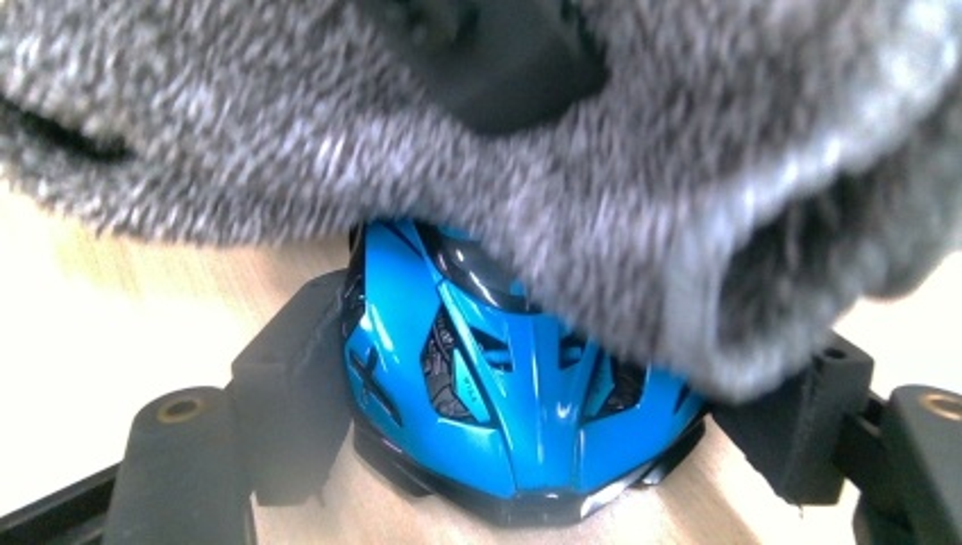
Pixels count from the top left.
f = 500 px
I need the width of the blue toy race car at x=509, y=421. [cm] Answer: Maybe 3.2 cm.
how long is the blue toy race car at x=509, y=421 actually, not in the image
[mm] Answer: close to 51 mm
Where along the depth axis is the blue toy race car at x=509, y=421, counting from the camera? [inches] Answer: 2.7 in, roughly.
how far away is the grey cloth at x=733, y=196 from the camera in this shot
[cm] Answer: Around 5.0 cm.
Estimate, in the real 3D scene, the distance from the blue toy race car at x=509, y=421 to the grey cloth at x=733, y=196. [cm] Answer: About 4.0 cm.
